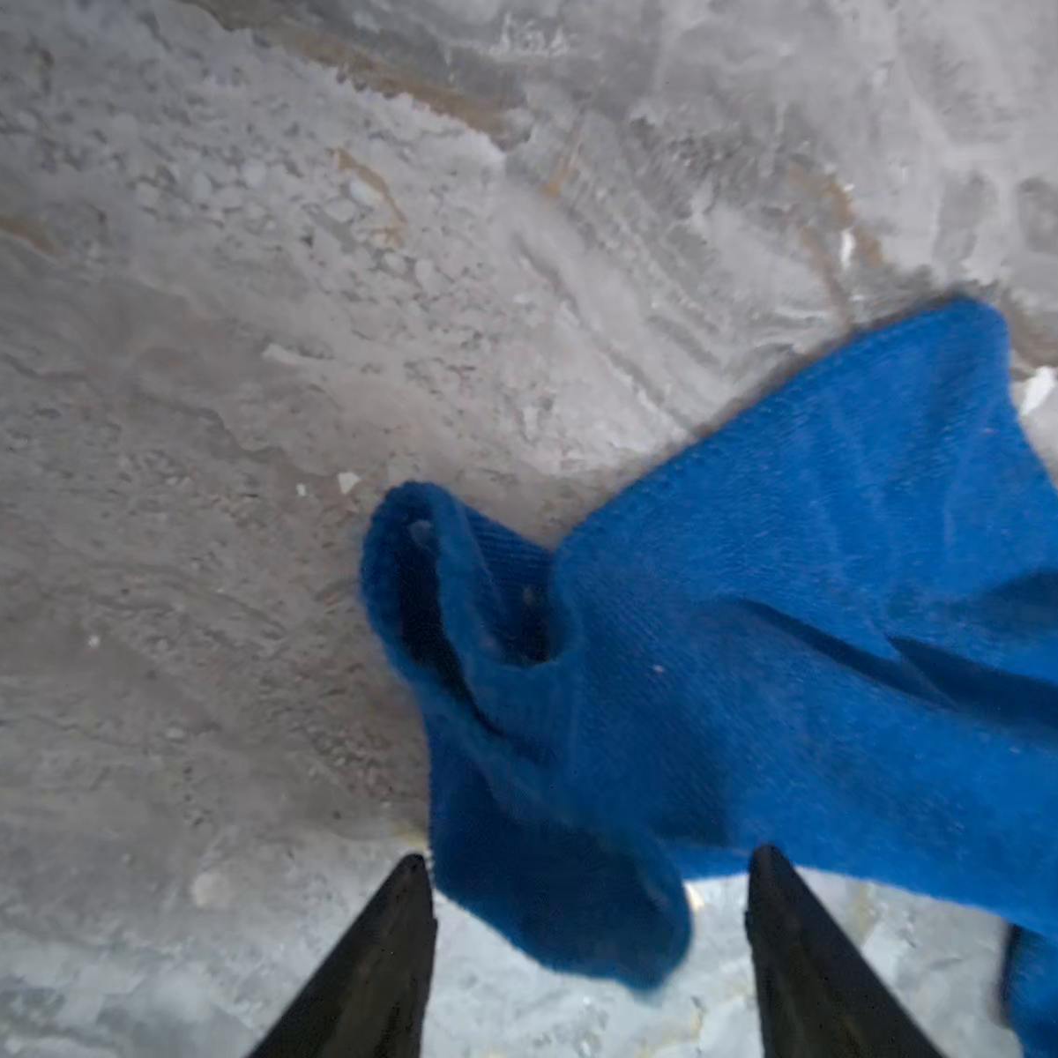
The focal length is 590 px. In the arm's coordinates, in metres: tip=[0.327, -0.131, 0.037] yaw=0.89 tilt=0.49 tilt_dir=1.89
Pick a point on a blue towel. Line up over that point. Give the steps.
Blue towel: pixel (858, 642)
Going straight down, the gripper lands at: (547, 808)
Error right in the image ≈ 0.066 m
Error up in the image ≈ 0.029 m
Image right, in the arm's axes = (cos(yaw), sin(yaw)) = (cos(0.89), sin(0.89)) = (0.629, 0.777)
Image up, in the arm's axes = (-sin(yaw), cos(yaw)) = (-0.777, 0.629)
Move = error right × image right + error up × image up = 0.066 × (0.629, 0.777) + 0.029 × (-0.777, 0.629) = (0.019, 0.070) m
New position = tip + move = (0.327, -0.131) + (0.019, 0.070) = (0.346, -0.061) m
Length of the move = √(0.019² + 0.070²) = 0.073 m
Lined up to begin with (within 0.02 m)? 0.073 ≥ 0.02, so no
